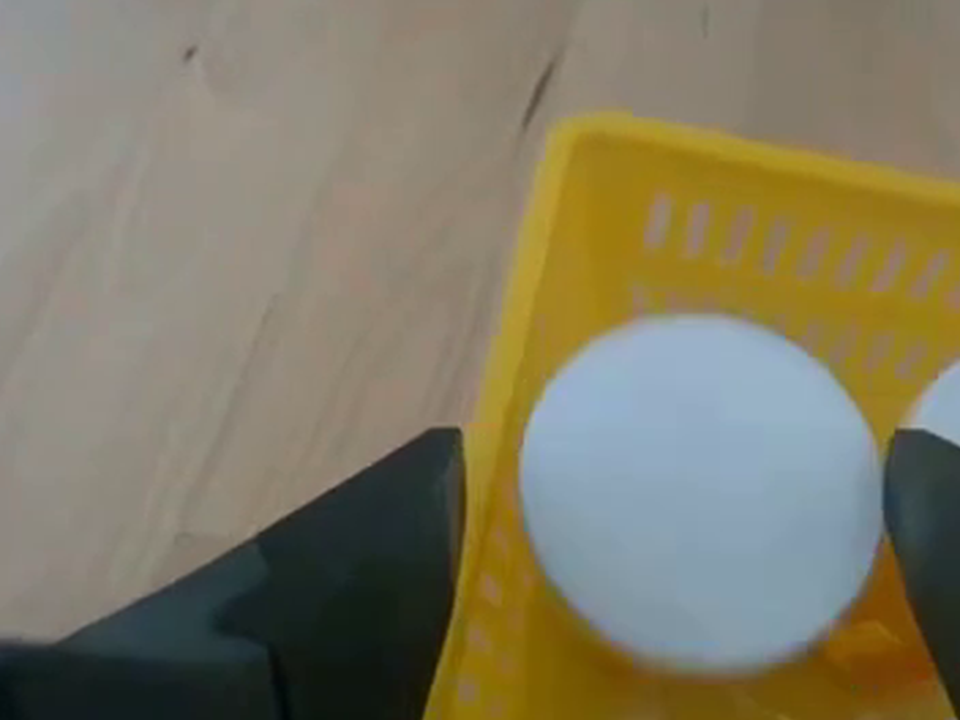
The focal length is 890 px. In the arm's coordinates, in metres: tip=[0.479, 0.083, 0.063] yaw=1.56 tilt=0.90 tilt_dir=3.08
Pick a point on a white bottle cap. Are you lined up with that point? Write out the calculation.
White bottle cap: at (699, 489)
Spot straight below the gripper: (671, 492)
Error right in the image ≈ 0.003 m
Error up in the image ≈ -0.001 m
Image right, in the arm's axes = (cos(yaw), sin(yaw)) = (cos(1.56), sin(1.56)) = (0.011, 1.000)
Image up, in the arm's axes = (-sin(yaw), cos(yaw)) = (-1.000, 0.011)
Move = error right * image right + error up * image up = 0.003 * (0.011, 1.000) + (-0.001) * (-1.000, 0.011) = (0.001, 0.003) m
New position = tip + move = (0.479, 0.083) + (0.001, 0.003) = (0.480, 0.086) m
Length of the move = sqrt(0.001^2 + 0.003^2) = 0.003 m
Lined up (within 0.02 m)? 0.003 < 0.02, so yes
